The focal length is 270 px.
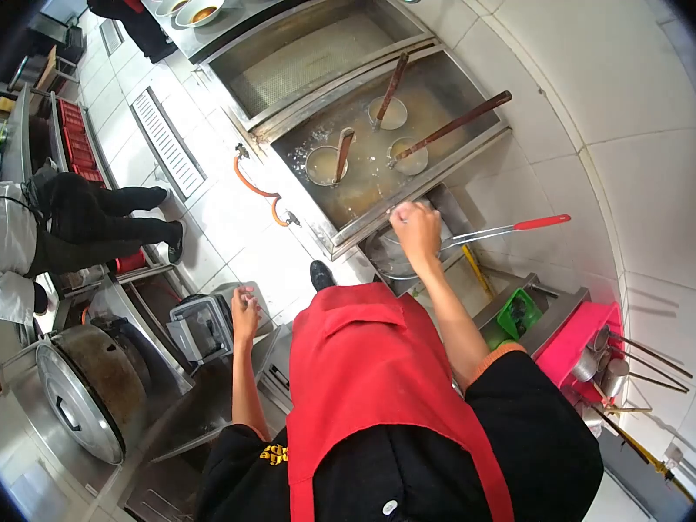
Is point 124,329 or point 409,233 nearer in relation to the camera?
point 409,233

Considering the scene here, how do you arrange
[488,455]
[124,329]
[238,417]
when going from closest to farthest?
[488,455] < [238,417] < [124,329]

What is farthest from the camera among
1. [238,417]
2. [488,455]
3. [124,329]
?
[124,329]

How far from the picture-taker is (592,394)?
57.1 centimetres

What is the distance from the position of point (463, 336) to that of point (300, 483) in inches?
13.19

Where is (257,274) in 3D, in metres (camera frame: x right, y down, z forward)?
(-0.516, 0.076, 1.470)

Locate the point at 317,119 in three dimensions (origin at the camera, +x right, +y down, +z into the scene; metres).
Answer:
(-0.075, -0.338, 0.573)

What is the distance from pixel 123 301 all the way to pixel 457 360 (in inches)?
47.51

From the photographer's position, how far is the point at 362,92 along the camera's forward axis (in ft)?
1.868

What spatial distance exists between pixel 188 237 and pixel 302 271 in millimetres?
742

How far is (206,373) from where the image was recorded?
1.355 m

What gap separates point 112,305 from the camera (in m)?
0.795

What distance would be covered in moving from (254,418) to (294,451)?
234mm

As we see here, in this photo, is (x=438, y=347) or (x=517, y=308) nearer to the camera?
(x=438, y=347)

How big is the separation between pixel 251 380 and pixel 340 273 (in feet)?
3.409

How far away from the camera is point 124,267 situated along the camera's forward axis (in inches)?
41.03

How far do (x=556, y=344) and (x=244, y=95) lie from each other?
3.957 feet

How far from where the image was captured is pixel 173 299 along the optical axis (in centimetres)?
134.0

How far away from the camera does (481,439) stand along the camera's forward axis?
0.607 feet

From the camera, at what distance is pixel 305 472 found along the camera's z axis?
0.620ft

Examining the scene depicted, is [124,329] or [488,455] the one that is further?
[124,329]

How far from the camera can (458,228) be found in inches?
28.16

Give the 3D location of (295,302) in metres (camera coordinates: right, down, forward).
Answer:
(-0.305, 0.240, 1.523)
